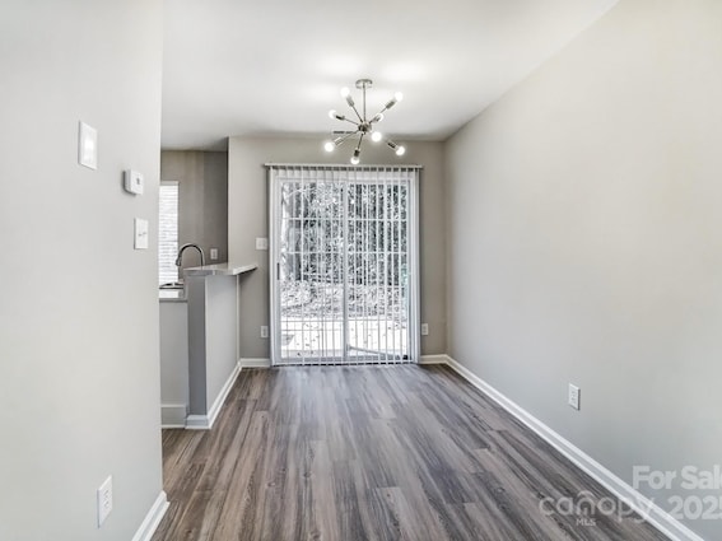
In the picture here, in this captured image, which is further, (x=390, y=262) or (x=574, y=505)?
(x=390, y=262)

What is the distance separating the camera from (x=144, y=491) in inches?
64.0

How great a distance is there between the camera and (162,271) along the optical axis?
4.90 meters

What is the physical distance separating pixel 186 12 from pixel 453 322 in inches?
137

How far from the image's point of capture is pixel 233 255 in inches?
168

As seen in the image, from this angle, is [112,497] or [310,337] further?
[310,337]

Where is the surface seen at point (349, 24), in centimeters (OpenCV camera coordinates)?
(-6, -135, 222)

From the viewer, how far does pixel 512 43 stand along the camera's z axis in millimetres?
2425

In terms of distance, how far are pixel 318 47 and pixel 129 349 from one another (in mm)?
2007

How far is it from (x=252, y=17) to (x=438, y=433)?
8.83 ft

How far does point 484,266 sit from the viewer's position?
3571 mm

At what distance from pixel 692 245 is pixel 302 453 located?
217 cm

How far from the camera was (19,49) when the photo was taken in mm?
884

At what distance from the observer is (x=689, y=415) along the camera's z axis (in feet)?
5.38

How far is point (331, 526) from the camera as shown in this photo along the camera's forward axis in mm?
1724

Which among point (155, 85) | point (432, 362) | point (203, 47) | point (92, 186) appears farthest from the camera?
point (432, 362)

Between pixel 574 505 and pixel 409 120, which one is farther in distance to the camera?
pixel 409 120

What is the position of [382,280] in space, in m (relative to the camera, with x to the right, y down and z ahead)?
(0.23, 0.11, 4.41)

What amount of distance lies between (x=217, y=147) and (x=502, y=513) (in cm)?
442

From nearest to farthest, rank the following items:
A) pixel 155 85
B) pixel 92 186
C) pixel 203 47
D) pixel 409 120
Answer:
pixel 92 186, pixel 155 85, pixel 203 47, pixel 409 120

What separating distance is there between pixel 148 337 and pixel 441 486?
155 cm

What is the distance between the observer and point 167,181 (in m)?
4.81

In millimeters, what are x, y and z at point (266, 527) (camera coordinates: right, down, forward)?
(-401, 1095, 1711)
